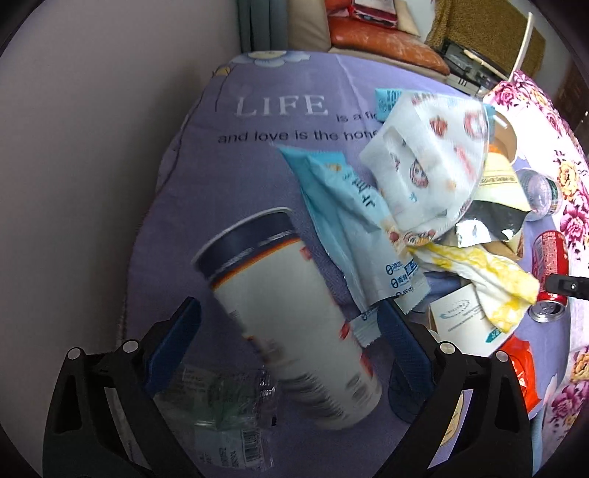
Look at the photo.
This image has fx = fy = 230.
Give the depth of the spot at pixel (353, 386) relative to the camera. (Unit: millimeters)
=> Approximately 87 millimeters.
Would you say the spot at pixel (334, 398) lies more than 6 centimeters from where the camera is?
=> yes
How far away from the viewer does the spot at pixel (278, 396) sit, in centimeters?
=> The spot at pixel (278, 396) sits about 11.2 centimeters away.
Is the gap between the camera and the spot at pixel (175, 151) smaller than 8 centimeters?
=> no
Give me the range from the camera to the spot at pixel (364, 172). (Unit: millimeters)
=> The camera is 179 millimeters from the spot at pixel (364, 172).
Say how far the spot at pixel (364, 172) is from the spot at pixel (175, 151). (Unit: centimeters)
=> I get 17.8 centimeters.
